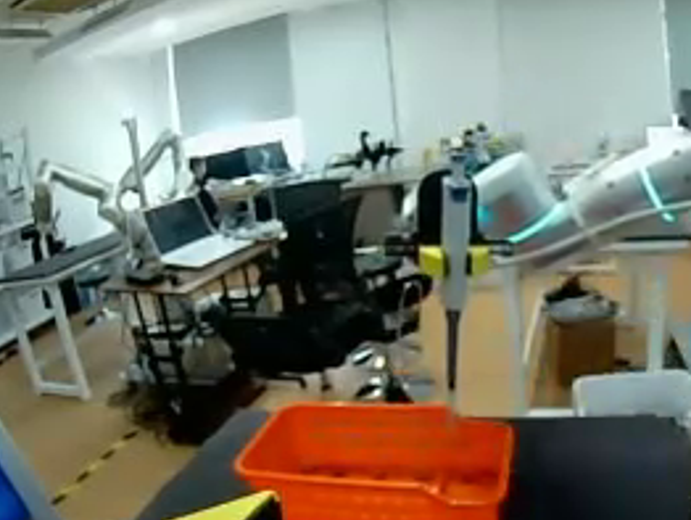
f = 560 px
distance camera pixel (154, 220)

Roughly 236.1 cm.

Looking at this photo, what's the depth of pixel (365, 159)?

Estimated at 471.3 cm.

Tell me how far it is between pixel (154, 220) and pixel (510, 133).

Close to 360.1 cm.

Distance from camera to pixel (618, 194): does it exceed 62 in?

nope

